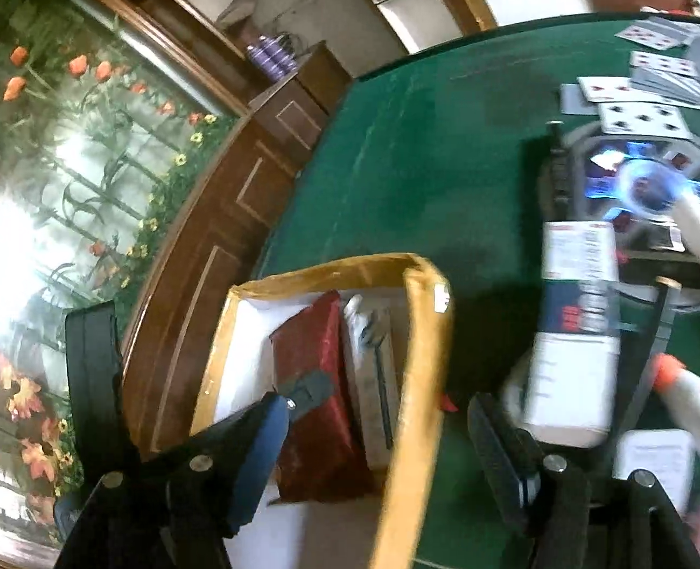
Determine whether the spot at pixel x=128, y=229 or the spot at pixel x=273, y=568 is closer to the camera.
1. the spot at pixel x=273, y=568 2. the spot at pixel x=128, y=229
1
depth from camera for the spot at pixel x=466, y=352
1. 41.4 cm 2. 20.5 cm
2
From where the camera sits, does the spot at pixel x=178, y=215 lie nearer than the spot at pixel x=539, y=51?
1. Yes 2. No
2
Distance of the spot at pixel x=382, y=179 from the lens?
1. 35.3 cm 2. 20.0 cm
1
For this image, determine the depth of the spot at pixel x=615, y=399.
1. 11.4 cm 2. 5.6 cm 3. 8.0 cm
1
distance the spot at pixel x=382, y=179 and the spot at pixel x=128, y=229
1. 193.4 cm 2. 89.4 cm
2
